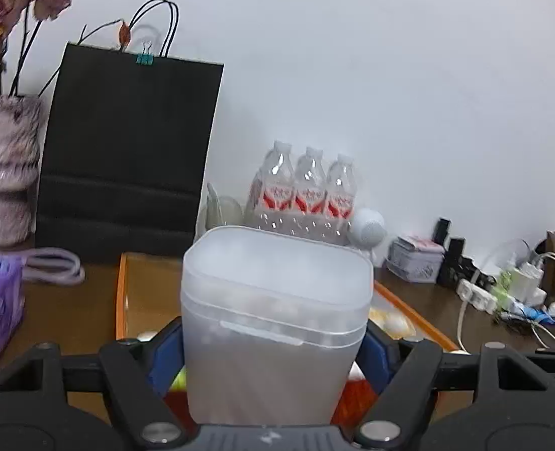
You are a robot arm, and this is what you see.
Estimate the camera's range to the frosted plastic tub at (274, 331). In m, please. 0.105 meters
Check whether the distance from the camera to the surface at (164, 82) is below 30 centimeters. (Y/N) N
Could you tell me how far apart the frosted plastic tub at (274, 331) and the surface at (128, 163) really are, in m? 0.469 meters
